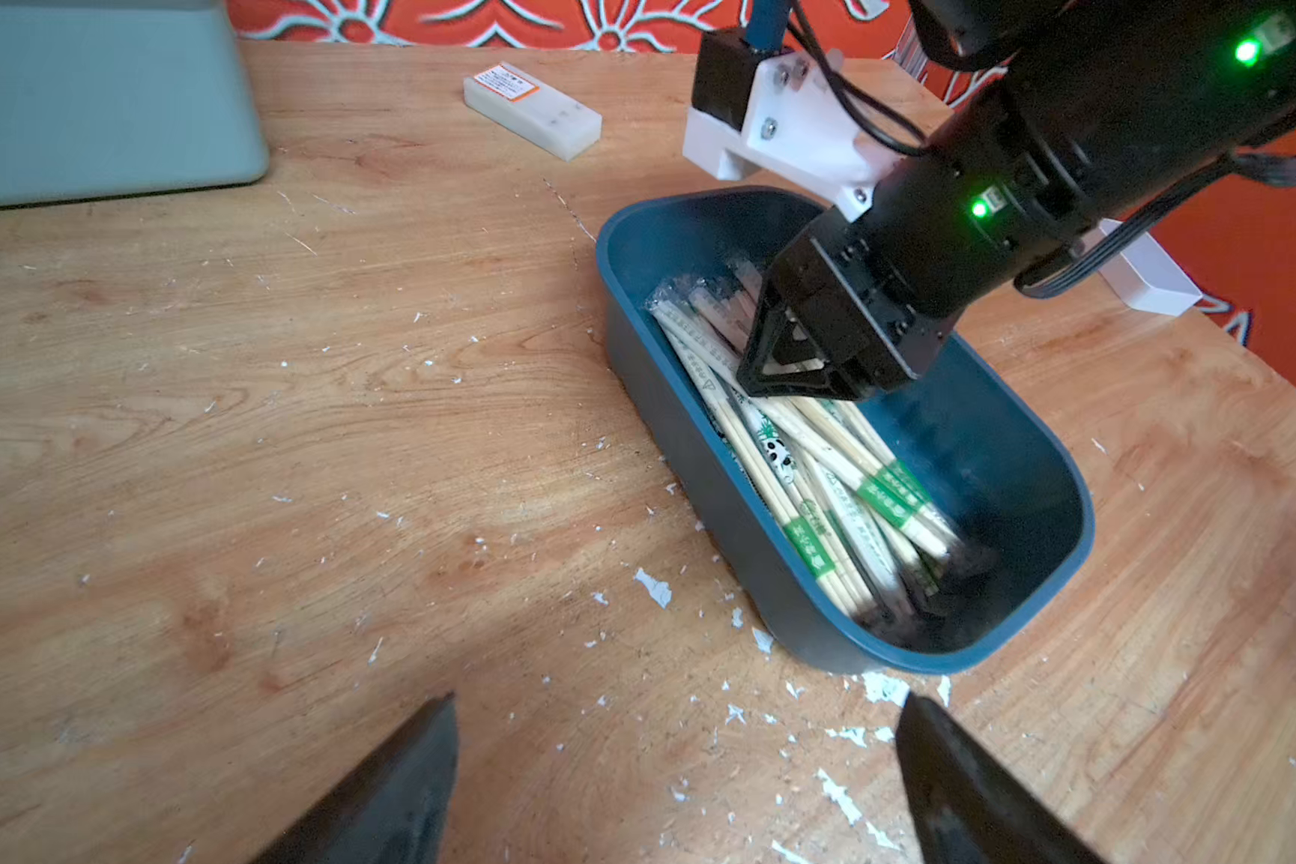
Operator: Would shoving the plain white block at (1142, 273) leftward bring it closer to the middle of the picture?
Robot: Yes.
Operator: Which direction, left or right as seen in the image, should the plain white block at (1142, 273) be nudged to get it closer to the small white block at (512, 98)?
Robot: Left.
